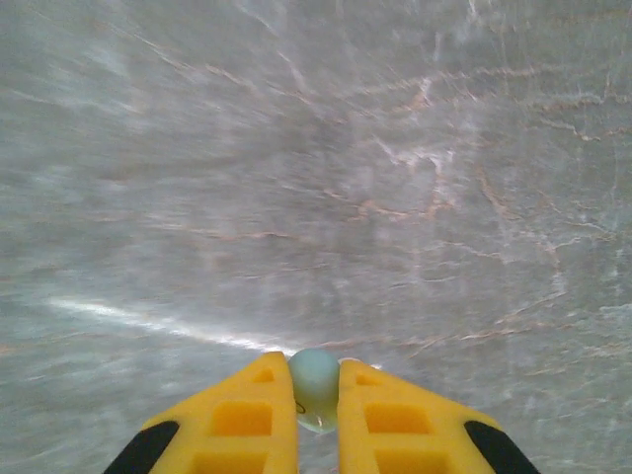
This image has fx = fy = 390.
1. Of pixel (497, 384) and pixel (268, 70), which one is farther from the camera?
Pixel (497, 384)
2. Is pixel (564, 169) more than 9 inches from where the picture was taken? Reply YES or NO.
NO
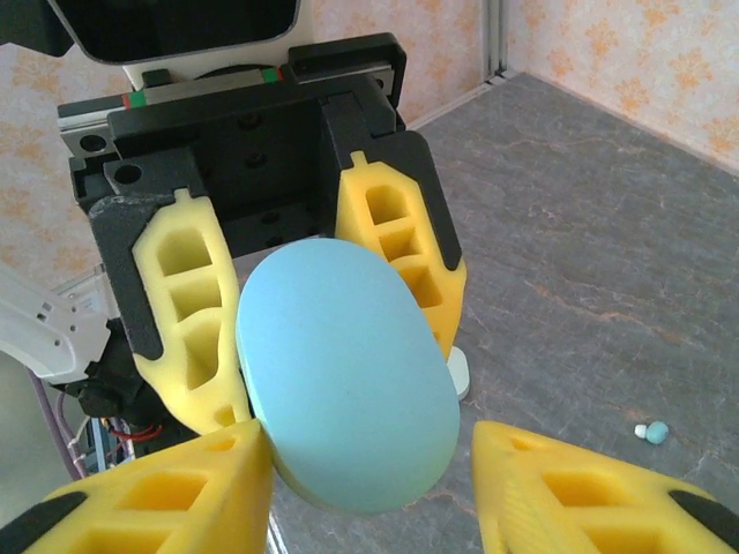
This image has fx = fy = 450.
3. Of pixel (434, 271) and pixel (283, 366), which one is farther from the camera?
Pixel (434, 271)
4. Is pixel (656, 451) more than 10 inches from where the picture was taken? Reply YES or NO.
YES
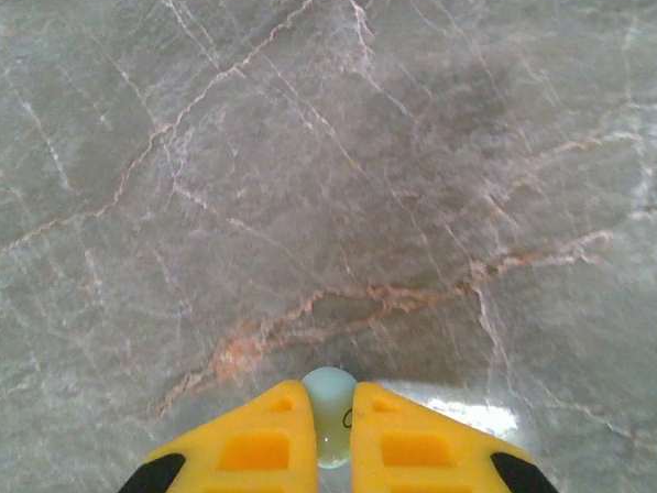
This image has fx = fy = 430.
5. Of pixel (195, 445) and pixel (364, 349), which one is farther from the camera?
Pixel (364, 349)
6. Is pixel (546, 229) more than 2 inches from where the picture was taken? Reply YES or NO.
YES
